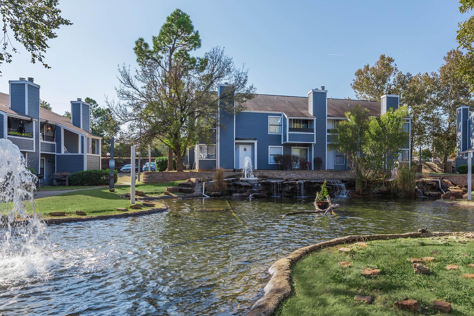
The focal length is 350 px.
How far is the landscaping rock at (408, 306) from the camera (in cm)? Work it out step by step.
Endpoints: (393, 303), (420, 306)
Physical size ≈ 29.1 cm
Apparent size = √((420 - 393)² + (306 - 303)²) = 27 px
Depth = focal length × physical size / apparent size = 350 × 29.1 / 27 = 377.2 cm
